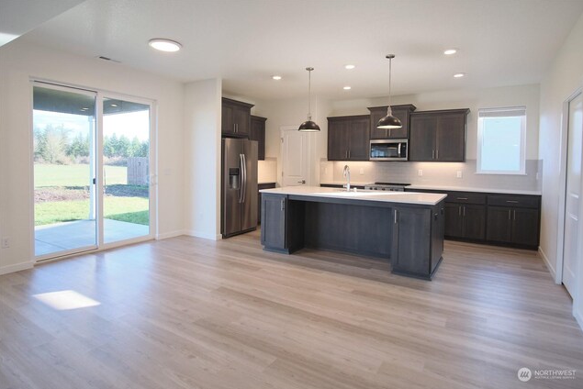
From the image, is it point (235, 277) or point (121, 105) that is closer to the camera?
point (235, 277)

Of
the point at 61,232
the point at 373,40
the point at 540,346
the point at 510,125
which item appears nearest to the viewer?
the point at 540,346

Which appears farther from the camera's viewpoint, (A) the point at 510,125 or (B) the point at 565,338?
(A) the point at 510,125

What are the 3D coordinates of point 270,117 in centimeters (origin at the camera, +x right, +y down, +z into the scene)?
(-48, -175, 767)

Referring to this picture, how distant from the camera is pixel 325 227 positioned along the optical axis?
5096mm

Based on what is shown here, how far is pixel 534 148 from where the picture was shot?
18.8ft

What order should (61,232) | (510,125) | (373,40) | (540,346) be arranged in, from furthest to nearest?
(510,125)
(61,232)
(373,40)
(540,346)

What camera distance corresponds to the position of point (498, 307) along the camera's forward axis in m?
3.12

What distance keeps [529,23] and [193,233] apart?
5562 mm

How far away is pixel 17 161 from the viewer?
400 centimetres

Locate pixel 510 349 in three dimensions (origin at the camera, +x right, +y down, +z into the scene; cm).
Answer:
(157, 111, 240)

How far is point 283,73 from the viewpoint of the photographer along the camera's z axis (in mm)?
5319

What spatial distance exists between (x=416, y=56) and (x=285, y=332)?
377cm

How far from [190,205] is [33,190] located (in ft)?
7.87

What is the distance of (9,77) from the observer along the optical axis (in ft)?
12.7

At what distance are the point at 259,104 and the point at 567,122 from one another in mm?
5649

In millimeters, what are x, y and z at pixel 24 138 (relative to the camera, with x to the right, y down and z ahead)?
(-3221, -669, 4048)

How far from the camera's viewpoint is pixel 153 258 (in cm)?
462

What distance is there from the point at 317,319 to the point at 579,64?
3.42m

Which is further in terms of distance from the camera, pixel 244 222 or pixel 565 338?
pixel 244 222

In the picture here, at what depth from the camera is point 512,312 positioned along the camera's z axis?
303 centimetres

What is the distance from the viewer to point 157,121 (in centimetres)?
566

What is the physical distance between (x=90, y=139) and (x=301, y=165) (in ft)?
12.9
